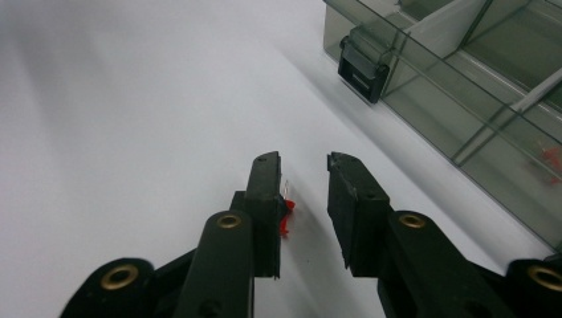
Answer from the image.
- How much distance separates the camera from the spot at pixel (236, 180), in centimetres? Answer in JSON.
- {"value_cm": 13}
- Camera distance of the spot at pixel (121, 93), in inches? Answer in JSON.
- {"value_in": 6}
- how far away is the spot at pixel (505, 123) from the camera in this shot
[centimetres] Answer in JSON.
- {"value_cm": 10}
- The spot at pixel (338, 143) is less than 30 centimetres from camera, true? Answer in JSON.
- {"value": true}
